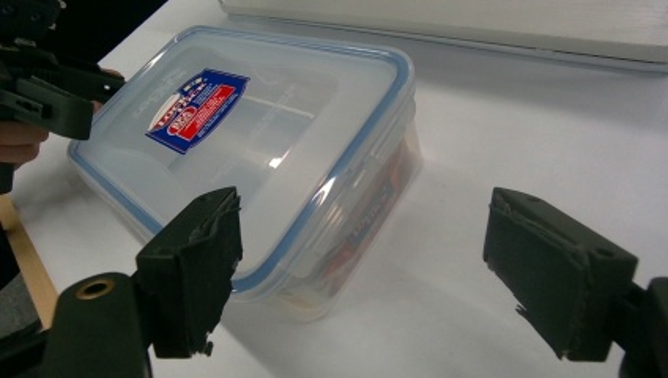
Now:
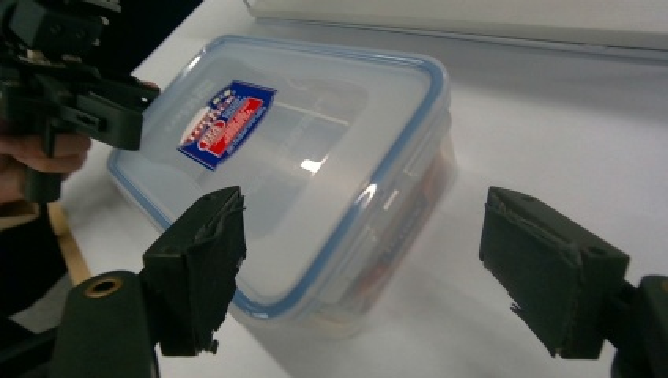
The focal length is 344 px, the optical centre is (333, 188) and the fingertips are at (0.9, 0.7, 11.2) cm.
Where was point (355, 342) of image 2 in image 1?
[322, 326]
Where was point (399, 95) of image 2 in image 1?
[367, 84]
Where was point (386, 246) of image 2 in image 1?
[354, 228]
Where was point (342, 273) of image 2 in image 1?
[312, 248]
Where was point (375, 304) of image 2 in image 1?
[343, 288]
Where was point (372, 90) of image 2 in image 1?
[342, 79]
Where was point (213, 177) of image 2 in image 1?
[184, 161]
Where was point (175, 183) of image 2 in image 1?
[144, 168]
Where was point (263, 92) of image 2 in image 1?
[235, 79]
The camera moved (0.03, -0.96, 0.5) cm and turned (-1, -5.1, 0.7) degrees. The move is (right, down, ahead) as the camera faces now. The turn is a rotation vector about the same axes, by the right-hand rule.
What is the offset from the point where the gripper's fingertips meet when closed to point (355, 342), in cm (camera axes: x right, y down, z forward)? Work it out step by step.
In image 1: (322, 326)
Lens distortion: small
Corrected for the turn = (322, 326) rotated by (1, 5.1, -0.7) degrees = (354, 319)
Shift in y = 319 - 342 = -23 px
Pixels from centre = 319 - 188 = 131 px
Depth = (focal length · move down - pixels from centre · move ahead) / shift = (344 · (-0.96) - 131 · 0.5) / (-23) = (-330.24 - 65.5) / (-23) = -395.74 / (-23) = 17.2 cm
Right of the camera = (x - centre x) · depth / focal length = (355 - 333) · 17.2 / 344 = 1.1 cm
Down from the camera = (y - centre y) · depth / focal length = (342 - 188) · 17.2 / 344 = 7.7 cm
From the fingertips = (right, down, depth) - fingertips = (1.1, 7.7, 17.2) - (0.9, 0.7, 11.2) = (0.2, 7.0, 6.0) cm
Would closing now pinch that exact spot? no
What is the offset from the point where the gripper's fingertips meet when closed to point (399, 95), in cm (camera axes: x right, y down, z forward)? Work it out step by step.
In image 1: (367, 84)
Lens distortion: small
Corrected for the turn = (367, 84) rotated by (1, 5.1, -0.7) degrees = (397, 75)
Shift in y = 75 - 95 = -20 px
Pixels from centre = 75 - 188 = -113 px
Depth = (focal length · move down - pixels from centre · move ahead) / shift = (344 · (-0.96) - (-113) · 0.5) / (-20) = (-330.24 - (-56.5)) / (-20) = -273.74 / (-20) = 13.7 cm
Right of the camera = (x - centre x) · depth / focal length = (399 - 333) · 13.7 / 344 = 2.6 cm
Down from the camera = (y - centre y) · depth / focal length = (95 - 188) · 13.7 / 344 = -3.7 cm
From the fingertips = (right, down, depth) - fingertips = (2.6, -3.7, 13.7) - (0.9, 0.7, 11.2) = (1.7, -4.4, 2.5) cm
Would closing now pinch that exact spot? no
